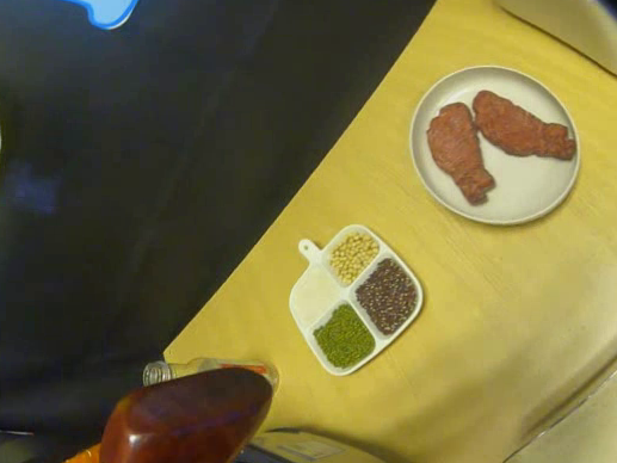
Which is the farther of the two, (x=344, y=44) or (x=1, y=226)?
(x=344, y=44)

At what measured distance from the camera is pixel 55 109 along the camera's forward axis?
37.9 cm

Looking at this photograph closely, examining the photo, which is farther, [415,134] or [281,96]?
[281,96]

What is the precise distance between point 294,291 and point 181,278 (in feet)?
0.717

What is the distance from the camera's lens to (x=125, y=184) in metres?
0.486

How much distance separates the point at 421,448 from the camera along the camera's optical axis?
1.136 ft

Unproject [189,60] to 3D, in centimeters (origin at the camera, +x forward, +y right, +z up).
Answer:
(43.4, -12.6, 25.3)

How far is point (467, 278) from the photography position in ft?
1.280

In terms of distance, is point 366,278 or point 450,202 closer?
point 450,202

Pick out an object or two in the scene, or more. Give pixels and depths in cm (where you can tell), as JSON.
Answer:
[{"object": "spoon", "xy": [173, 446], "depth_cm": 6.0}, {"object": "clear rice tray", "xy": [599, 446]}]

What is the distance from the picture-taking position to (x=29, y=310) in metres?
0.494

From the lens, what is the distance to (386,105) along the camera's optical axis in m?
0.528

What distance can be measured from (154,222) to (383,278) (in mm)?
342

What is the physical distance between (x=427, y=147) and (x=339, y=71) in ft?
0.672

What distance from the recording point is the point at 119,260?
0.545 m

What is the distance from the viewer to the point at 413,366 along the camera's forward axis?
39.8cm

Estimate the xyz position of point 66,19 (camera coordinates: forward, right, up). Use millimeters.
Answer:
(325, -239, 303)

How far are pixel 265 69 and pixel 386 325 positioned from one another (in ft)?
1.290
